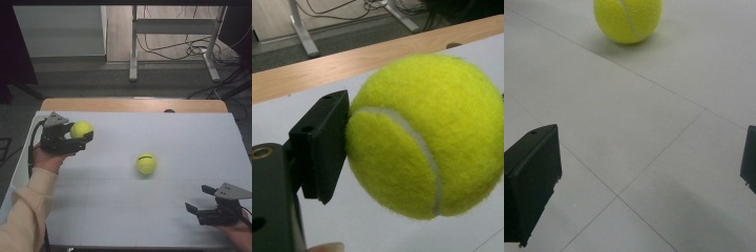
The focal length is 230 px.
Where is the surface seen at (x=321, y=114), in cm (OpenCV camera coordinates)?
(-2.1, -0.5, 9.0)

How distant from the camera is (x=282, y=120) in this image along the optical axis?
33.0 centimetres

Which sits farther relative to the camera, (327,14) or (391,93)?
(327,14)

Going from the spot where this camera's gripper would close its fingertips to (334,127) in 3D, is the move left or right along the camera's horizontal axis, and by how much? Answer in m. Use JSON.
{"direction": "left", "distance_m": 0.037}

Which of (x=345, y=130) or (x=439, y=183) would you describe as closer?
(x=439, y=183)

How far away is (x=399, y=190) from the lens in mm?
86

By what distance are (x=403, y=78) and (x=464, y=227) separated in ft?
0.688

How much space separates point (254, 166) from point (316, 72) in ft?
1.242

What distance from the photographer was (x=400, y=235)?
9.02 inches

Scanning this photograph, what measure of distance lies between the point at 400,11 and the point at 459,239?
212.5cm

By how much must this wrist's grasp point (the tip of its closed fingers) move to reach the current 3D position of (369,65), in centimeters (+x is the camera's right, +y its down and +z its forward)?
(-3.6, -11.1, 33.7)

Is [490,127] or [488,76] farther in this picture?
[488,76]

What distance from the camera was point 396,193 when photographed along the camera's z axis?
8.7 cm

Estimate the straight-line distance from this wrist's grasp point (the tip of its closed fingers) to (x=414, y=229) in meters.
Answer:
0.170

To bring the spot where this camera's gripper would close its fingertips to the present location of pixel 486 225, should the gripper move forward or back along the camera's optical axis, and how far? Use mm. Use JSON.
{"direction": "forward", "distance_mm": 126}

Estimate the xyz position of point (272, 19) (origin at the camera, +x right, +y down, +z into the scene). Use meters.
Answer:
(-0.802, -0.822, 1.878)

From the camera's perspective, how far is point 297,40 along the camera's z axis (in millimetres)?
1710

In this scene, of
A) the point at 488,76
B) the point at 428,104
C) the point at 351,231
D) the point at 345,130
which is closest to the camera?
the point at 428,104

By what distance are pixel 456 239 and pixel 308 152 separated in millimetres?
207

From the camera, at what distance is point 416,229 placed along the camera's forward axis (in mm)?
232

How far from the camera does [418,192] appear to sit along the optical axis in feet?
0.270

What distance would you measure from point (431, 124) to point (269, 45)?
6.005 ft

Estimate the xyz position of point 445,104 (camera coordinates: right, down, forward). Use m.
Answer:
(0.023, -0.007, 0.076)

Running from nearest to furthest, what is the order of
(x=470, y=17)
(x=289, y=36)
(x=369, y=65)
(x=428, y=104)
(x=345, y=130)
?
(x=428, y=104) → (x=345, y=130) → (x=369, y=65) → (x=470, y=17) → (x=289, y=36)

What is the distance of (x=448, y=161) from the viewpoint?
7.5 cm

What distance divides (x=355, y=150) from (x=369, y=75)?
31.1 centimetres

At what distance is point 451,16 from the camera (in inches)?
70.11
